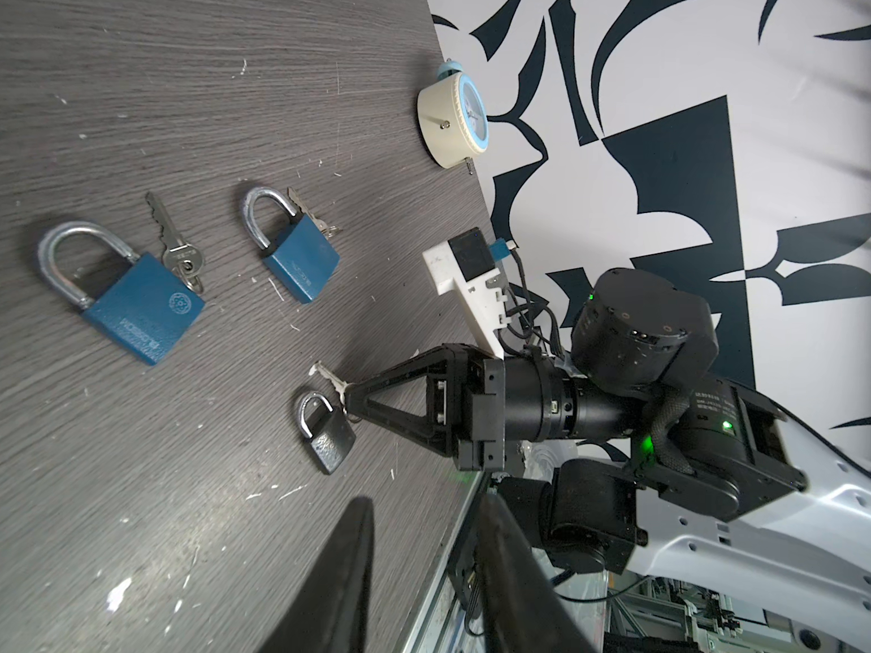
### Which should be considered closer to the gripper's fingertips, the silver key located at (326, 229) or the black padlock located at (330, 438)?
the black padlock

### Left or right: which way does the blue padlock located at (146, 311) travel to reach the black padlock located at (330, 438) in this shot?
right

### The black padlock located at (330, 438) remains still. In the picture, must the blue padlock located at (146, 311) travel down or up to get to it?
down

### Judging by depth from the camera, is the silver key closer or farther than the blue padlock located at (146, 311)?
farther

